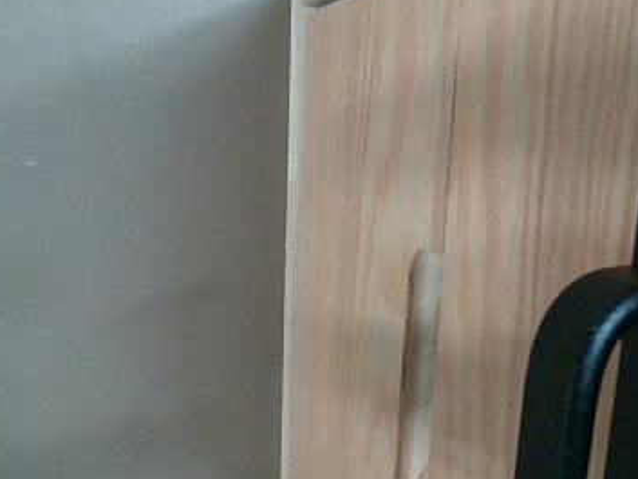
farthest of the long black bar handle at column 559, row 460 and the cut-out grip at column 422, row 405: The cut-out grip.
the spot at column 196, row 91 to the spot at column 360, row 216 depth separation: 6.6 cm.
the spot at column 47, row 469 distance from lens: 34.8 cm.
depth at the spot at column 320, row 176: 32.6 cm.
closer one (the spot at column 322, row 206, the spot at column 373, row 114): The spot at column 373, row 114.
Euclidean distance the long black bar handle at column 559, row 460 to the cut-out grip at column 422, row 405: 12.1 cm.
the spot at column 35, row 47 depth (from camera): 32.4 cm.
